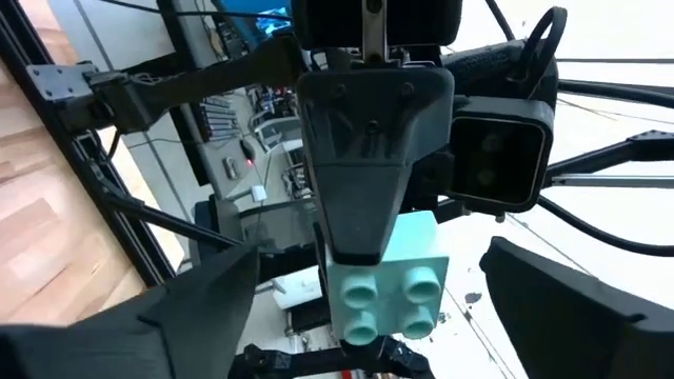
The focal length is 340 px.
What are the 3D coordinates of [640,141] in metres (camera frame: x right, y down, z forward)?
(0.591, -0.100, 0.662)

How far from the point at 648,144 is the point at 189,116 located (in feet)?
3.554

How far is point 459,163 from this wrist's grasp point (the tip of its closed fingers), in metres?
0.088

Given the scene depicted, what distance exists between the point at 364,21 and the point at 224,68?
0.448 meters

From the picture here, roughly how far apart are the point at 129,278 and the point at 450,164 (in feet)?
2.032

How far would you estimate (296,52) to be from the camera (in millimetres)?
493

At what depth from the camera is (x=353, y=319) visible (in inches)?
3.57

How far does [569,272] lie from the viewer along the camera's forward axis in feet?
0.259

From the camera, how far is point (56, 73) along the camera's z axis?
0.533 meters

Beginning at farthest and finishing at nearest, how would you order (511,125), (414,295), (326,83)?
(511,125), (326,83), (414,295)

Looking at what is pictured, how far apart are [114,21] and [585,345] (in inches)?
132.95

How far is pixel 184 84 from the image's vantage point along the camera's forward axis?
523 mm

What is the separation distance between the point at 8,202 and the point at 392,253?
53.3 cm

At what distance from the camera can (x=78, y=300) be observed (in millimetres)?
469

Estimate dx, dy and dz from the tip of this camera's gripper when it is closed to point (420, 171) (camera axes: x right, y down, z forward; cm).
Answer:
(3.0, -3.0, 5.8)

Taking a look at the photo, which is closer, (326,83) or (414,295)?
(414,295)

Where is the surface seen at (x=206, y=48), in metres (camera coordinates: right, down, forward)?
(-0.418, -0.452, 1.065)

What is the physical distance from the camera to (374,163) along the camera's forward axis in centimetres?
10.3

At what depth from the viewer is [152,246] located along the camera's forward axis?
2.141 feet

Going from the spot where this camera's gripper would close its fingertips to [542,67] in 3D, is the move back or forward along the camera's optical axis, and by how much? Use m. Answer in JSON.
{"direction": "forward", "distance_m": 0.088}

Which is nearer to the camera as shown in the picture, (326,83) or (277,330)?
(326,83)

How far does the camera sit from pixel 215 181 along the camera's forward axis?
1.029m

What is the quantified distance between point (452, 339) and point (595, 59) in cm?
347.9

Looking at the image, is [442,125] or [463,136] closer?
[442,125]

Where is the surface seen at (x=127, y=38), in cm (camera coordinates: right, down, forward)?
(-170.4, -124.1, 271.2)

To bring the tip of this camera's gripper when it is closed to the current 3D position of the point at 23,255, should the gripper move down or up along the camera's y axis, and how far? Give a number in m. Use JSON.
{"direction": "down", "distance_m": 0.057}

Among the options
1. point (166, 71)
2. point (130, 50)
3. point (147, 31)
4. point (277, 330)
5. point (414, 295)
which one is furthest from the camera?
point (277, 330)
